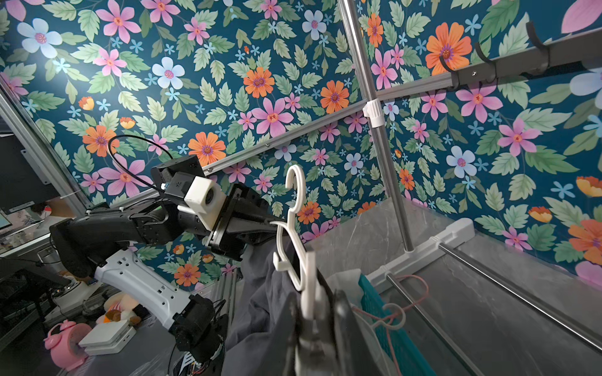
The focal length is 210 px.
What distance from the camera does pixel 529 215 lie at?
0.449 m

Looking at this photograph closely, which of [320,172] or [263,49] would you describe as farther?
[320,172]

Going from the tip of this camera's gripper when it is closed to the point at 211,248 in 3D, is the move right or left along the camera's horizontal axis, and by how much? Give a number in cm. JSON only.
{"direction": "left", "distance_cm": 13.5}

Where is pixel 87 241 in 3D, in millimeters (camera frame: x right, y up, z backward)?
(-436, -105, -411)

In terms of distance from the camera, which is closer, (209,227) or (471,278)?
(209,227)

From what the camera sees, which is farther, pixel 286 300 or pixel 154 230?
pixel 154 230

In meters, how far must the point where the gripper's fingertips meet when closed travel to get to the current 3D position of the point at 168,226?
0.347

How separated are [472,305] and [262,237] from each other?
1.471ft

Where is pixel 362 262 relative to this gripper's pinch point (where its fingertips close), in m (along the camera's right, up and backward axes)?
(0.159, -0.177, -0.557)

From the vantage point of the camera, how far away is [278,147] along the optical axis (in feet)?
2.648

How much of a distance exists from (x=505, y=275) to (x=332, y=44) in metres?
0.814

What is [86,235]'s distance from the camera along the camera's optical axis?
15.92 inches

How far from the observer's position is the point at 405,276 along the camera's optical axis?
526mm

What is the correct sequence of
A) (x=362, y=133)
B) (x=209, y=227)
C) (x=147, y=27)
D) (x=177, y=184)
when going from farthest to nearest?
(x=362, y=133), (x=147, y=27), (x=209, y=227), (x=177, y=184)

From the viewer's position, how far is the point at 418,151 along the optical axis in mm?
701

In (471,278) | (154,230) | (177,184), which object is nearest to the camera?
(177,184)

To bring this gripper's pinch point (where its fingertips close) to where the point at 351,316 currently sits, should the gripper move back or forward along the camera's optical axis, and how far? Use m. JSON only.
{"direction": "back", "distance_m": 0.026}

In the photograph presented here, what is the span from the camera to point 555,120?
357 millimetres

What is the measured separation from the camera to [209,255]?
32.71 inches

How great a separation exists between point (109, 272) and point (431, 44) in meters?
0.873

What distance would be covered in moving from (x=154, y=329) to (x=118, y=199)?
42.6 centimetres

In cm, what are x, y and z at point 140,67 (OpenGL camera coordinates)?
(-52.8, 33.4, -65.3)

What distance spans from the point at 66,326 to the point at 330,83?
47.60 inches

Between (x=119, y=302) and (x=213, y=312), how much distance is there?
503 millimetres

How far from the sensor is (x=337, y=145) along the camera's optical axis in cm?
86.2

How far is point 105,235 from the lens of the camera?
1.297 feet

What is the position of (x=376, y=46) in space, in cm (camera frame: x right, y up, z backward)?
(21.9, 42.5, -70.6)
